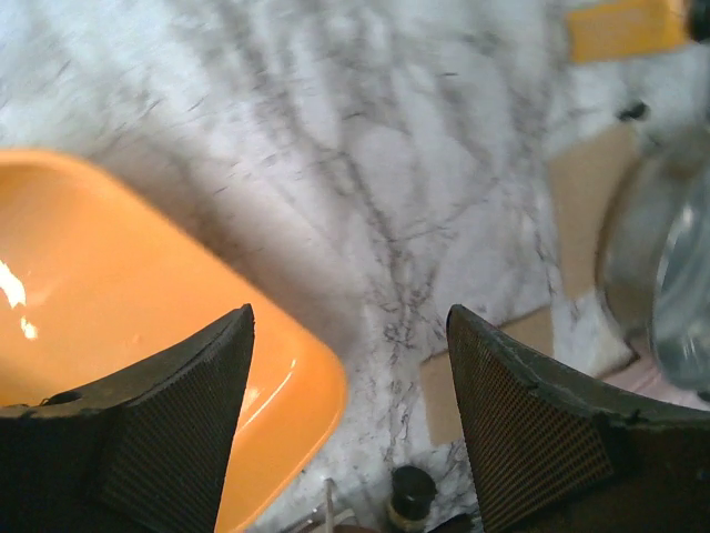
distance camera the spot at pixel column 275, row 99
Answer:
About 276 millimetres
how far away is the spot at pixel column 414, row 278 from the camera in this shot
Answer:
About 358 millimetres
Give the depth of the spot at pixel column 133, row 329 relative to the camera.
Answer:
About 283 millimetres
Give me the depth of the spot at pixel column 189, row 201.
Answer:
About 274 millimetres
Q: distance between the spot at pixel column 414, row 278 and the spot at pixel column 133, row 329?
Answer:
About 209 millimetres
